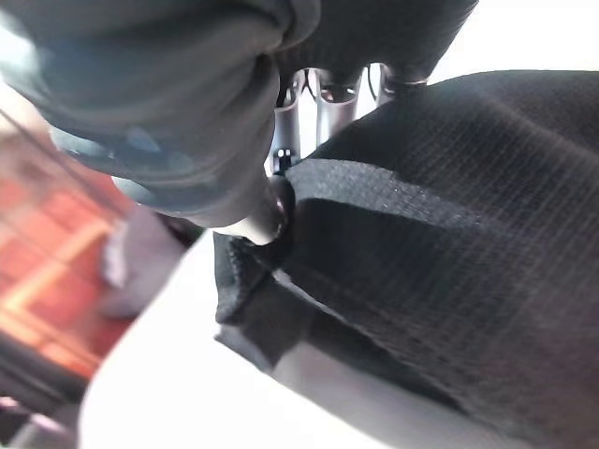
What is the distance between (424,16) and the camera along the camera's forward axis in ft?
0.212

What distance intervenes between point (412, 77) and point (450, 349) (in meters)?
0.073

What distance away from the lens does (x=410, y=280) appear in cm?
7.2

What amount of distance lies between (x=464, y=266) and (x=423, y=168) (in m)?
0.025

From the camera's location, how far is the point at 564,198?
0.069 metres

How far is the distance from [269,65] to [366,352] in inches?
2.82

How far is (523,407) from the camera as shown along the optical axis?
0.060m

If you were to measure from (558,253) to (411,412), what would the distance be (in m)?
0.051

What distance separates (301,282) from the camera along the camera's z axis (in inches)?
3.23

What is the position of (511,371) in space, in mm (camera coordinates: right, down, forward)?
(47, 28, 62)

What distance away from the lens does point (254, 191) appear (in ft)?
0.229

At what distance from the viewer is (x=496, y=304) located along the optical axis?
66 mm

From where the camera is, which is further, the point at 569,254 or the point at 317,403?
the point at 317,403

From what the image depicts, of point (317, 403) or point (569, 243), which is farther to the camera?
point (317, 403)

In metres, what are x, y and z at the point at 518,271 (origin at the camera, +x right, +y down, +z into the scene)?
(0.051, 0.007, 0.065)

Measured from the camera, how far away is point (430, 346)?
67 mm

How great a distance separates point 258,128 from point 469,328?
0.063 metres

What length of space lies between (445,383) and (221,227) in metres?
0.066

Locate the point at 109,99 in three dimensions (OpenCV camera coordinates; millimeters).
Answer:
(-24, -19, 39)

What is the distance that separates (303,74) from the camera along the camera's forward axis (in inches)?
3.53
